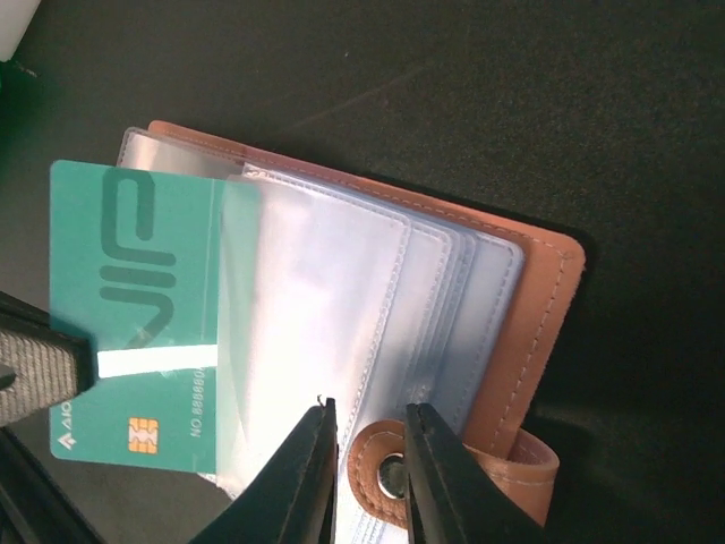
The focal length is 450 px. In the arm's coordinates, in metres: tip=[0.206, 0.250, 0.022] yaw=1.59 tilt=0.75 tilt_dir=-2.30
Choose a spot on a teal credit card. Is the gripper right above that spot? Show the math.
Teal credit card: at (134, 232)
Spot straight below the gripper: (372, 426)
Gap right in the image ~ -0.059 m
Gap up in the image ~ 0.044 m
Image right, in the arm's axes = (cos(yaw), sin(yaw)) = (cos(1.59), sin(1.59)) = (-0.019, 1.000)
Image up, in the arm's axes = (-sin(yaw), cos(yaw)) = (-1.000, -0.019)
Move = gap right * image right + gap up * image up = -0.059 * (-0.019, 1.000) + 0.044 * (-1.000, -0.019) = (-0.043, -0.060) m
New position = tip + move = (0.206, 0.250) + (-0.043, -0.060) = (0.163, 0.190) m
Length of the move = sqrt((-0.043)**2 + (-0.060)**2) = 0.074 m
Lined up (within 0.02 m)? 0.074 >= 0.02, so no
